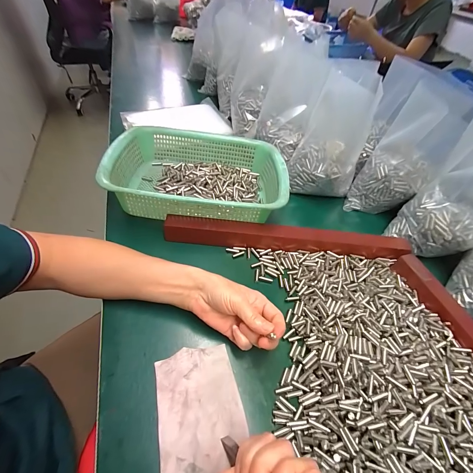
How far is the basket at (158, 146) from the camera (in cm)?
47.1
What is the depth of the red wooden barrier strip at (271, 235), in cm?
42.2
